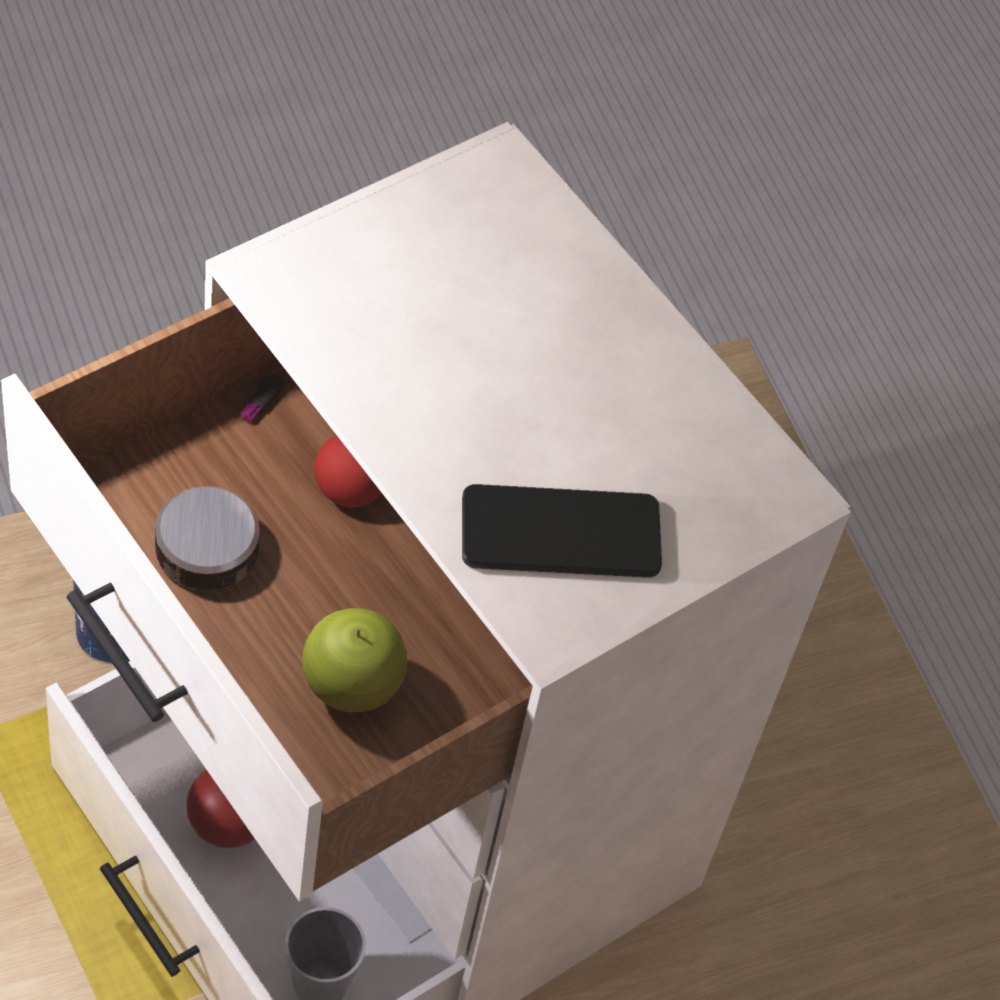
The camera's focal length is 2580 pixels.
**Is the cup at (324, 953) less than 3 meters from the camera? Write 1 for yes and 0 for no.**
1

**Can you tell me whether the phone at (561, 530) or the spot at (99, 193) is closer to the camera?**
The phone at (561, 530)

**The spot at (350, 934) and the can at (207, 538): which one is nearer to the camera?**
The can at (207, 538)

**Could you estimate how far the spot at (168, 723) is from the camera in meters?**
2.62 meters

